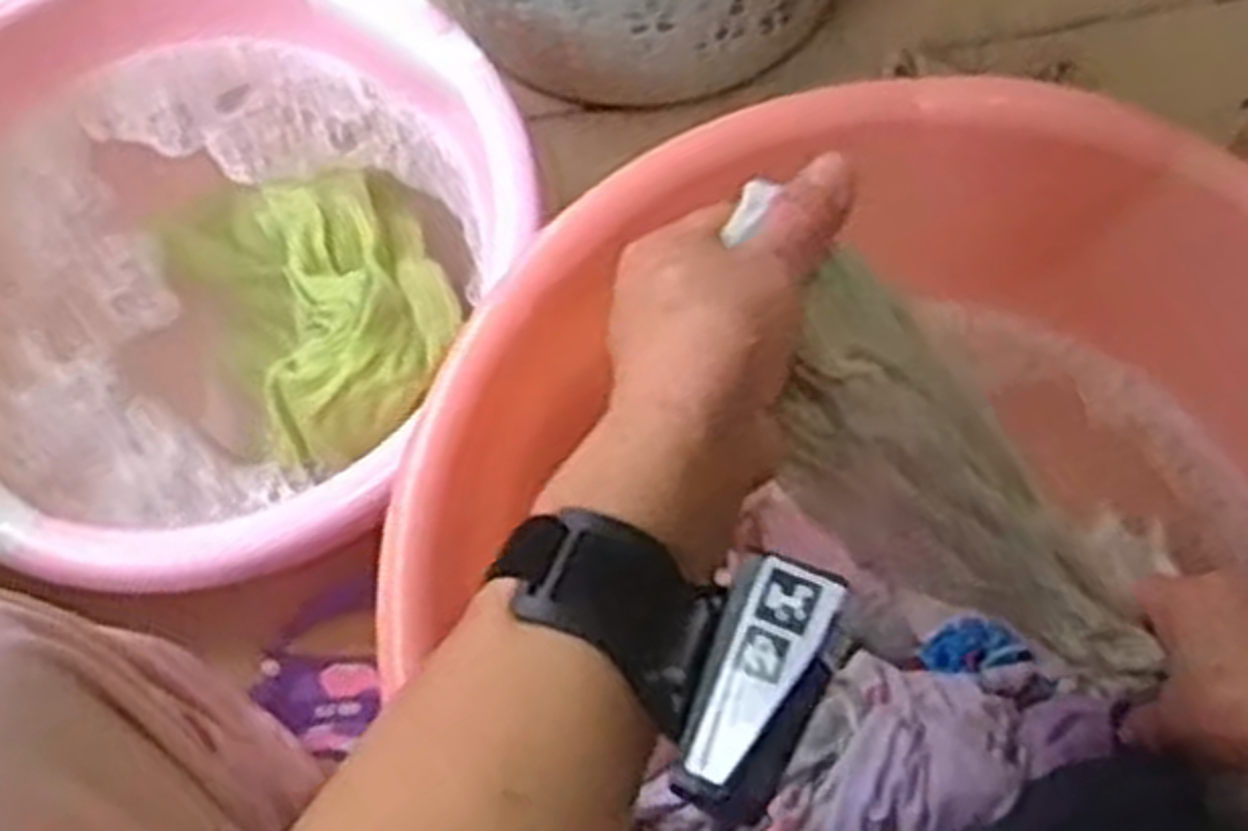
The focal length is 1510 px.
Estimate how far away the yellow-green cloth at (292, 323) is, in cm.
75.5
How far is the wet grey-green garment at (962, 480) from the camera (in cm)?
57.3
